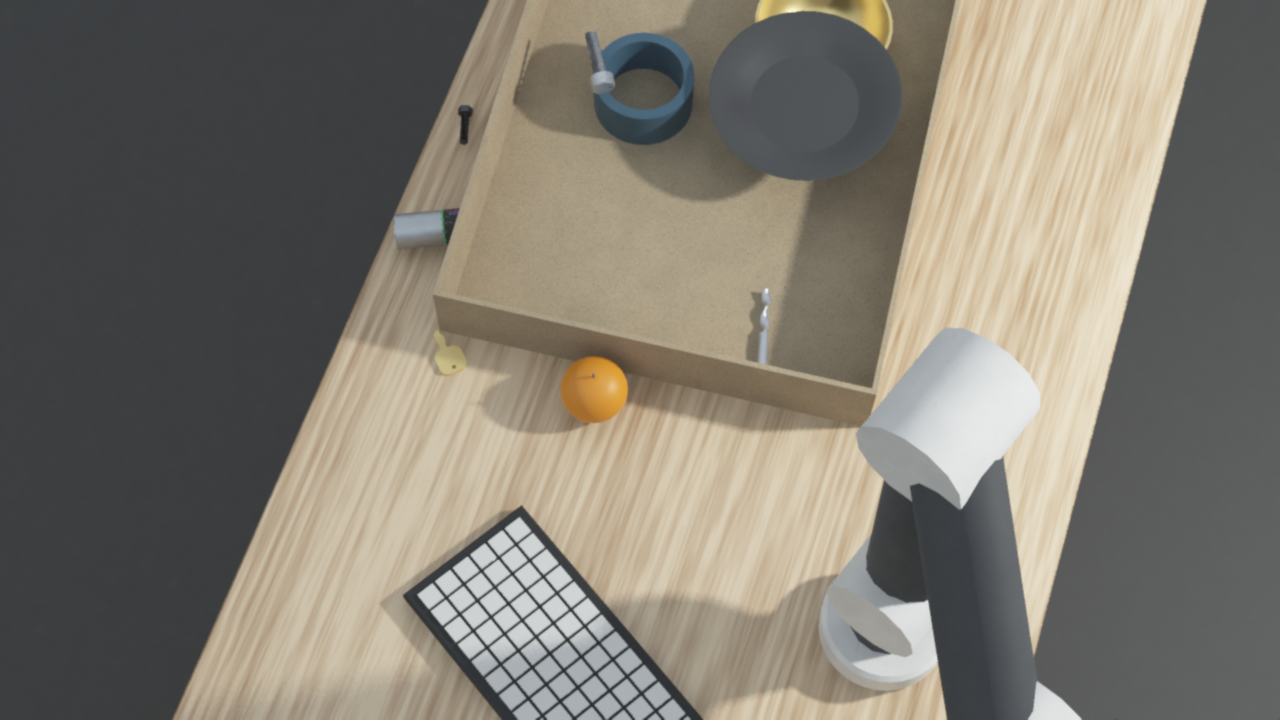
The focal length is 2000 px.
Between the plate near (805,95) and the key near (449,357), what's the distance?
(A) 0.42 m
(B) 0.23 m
A
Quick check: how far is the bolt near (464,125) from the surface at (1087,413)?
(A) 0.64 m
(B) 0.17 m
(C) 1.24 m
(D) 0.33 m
A
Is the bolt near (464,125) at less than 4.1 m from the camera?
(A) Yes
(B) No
A
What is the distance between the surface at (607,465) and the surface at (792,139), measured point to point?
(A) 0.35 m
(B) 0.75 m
A
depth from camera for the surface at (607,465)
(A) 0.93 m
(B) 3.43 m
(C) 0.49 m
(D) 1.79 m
D
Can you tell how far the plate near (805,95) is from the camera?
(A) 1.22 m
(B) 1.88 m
B
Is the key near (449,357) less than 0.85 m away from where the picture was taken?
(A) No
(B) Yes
A
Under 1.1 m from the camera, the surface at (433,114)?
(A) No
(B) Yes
A
